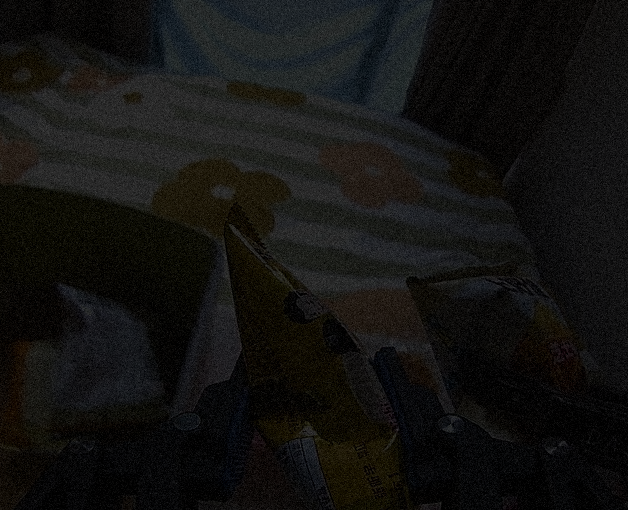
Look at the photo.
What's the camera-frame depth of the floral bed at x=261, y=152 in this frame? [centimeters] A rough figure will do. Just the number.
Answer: 89
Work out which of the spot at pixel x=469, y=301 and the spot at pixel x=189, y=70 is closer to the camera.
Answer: spot at pixel x=469, y=301
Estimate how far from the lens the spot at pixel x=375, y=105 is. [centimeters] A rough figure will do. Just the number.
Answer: 145
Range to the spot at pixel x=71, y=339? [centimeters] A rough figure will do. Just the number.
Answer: 23
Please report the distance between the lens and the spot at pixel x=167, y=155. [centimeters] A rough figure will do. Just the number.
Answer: 81
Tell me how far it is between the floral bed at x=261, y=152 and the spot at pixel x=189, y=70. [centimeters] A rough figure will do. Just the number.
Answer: 82
